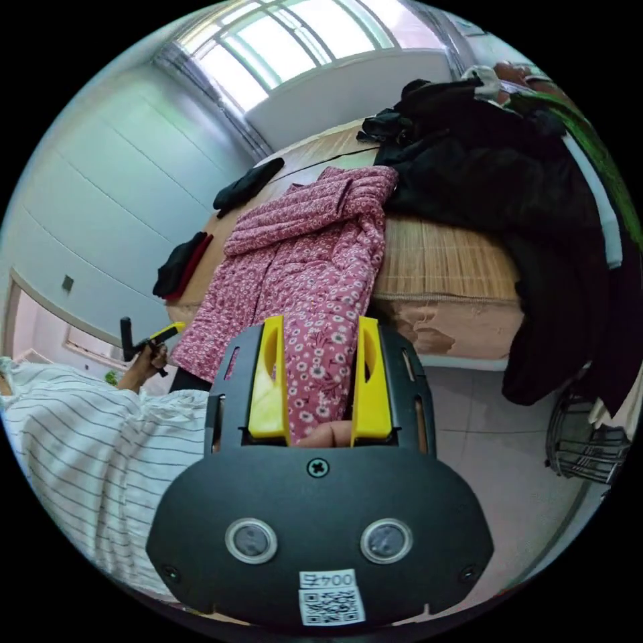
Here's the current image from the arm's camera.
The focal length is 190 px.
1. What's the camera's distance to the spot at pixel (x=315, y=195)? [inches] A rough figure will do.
Roughly 17 in.
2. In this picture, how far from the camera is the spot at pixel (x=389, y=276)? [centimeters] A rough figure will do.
Roughly 36 cm.
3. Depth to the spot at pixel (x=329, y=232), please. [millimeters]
Roughly 445 mm.
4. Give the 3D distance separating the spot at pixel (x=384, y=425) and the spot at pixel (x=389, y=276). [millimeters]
Roughly 349 mm.
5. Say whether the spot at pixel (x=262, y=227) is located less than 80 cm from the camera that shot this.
Yes.
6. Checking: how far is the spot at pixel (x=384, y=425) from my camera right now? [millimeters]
Roughly 63 mm.
